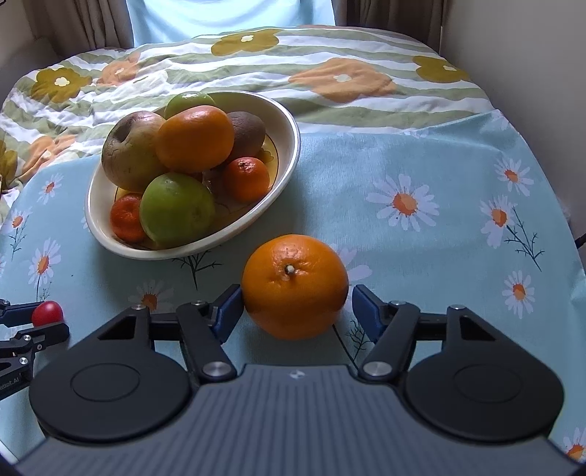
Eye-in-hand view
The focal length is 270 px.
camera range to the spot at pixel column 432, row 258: 7.3in.
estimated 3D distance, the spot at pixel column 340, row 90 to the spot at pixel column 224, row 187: 21.7in.
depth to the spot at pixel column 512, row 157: 9.4in.
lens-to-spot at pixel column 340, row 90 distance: 24.4in.
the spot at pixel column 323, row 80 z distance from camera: 26.0in.
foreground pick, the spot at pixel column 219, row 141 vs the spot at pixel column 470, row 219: The spot at pixel column 219, row 141.
